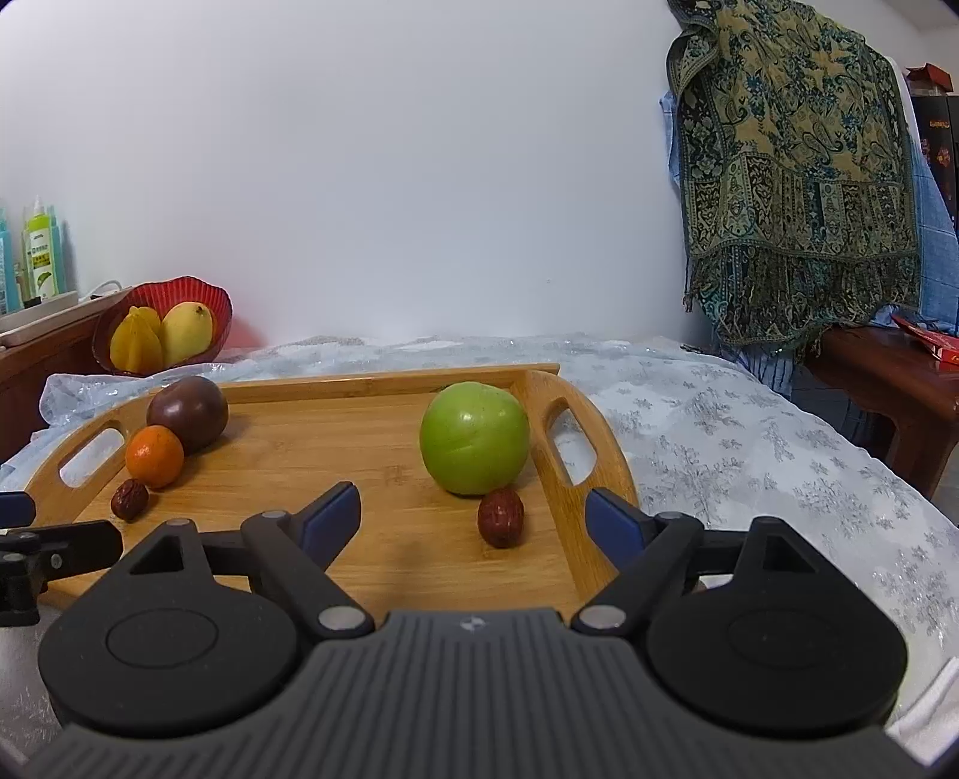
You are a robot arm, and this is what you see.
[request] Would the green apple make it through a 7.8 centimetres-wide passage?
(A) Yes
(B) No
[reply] (A) Yes
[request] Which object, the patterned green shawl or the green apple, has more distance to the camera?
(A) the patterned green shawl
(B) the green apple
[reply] (A) the patterned green shawl
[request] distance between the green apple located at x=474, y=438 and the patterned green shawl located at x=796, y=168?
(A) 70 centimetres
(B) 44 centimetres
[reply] (A) 70 centimetres
